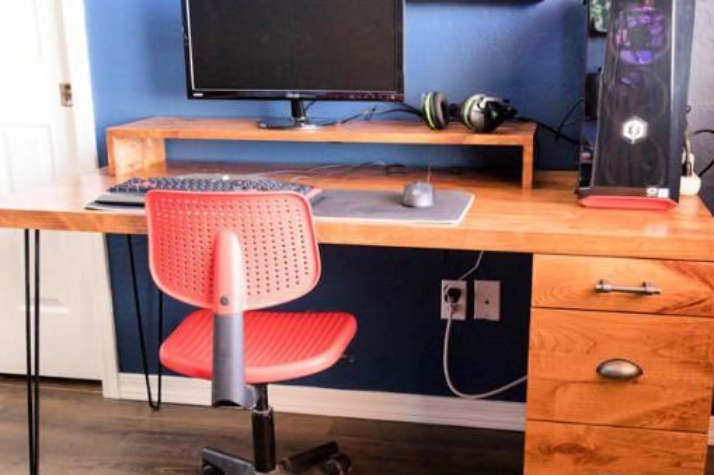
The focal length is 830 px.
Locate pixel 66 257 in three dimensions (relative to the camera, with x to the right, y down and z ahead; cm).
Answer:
(-89, 6, 261)

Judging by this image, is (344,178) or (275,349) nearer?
(275,349)

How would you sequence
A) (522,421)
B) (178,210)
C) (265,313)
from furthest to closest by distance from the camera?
1. (522,421)
2. (265,313)
3. (178,210)

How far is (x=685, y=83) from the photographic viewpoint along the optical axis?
5.39 ft

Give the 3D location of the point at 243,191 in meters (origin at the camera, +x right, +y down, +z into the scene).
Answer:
(-0.21, -0.08, 1.54)

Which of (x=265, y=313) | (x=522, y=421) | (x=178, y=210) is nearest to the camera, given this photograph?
(x=178, y=210)

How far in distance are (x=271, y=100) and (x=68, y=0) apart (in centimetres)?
67

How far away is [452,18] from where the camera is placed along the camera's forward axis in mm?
2151

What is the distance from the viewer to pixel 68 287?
8.73 ft

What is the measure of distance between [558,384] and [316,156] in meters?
1.01

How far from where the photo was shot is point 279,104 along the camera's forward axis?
2.32 meters

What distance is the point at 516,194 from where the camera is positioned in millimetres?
1893

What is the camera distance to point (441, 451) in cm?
224

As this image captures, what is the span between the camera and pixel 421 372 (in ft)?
7.82

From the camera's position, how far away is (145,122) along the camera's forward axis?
7.49 feet

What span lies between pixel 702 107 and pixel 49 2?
1.80 metres

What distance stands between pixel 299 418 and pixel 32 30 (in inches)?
53.6

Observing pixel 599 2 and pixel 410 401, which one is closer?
pixel 599 2

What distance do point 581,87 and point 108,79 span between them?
4.29 ft

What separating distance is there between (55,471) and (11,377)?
2.27 ft

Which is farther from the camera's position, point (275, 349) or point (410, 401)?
point (410, 401)

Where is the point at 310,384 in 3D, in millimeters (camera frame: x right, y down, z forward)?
(-138, 440, 2485)

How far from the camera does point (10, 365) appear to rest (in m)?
2.77
